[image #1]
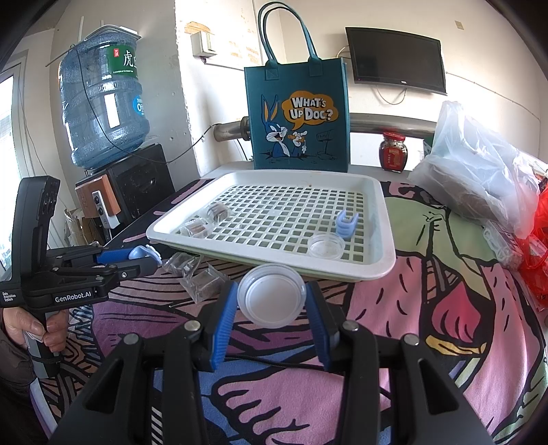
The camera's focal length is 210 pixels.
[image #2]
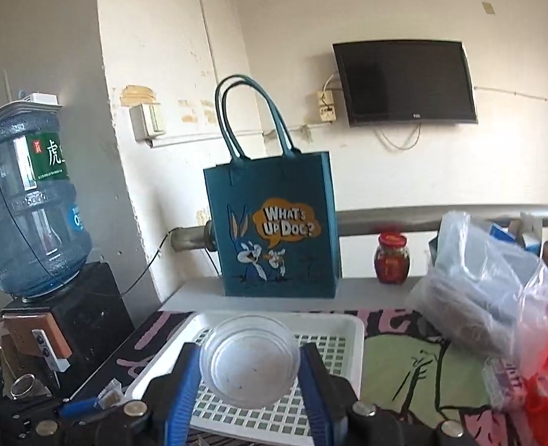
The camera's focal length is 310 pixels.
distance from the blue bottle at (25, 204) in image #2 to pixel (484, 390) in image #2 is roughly 32 inches
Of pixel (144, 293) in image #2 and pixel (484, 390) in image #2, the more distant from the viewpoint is pixel (144, 293) in image #2.
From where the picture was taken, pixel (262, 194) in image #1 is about 15 inches away.
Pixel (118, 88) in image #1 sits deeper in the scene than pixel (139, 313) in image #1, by 5 inches.
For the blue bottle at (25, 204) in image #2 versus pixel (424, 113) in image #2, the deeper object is pixel (424, 113) in image #2.
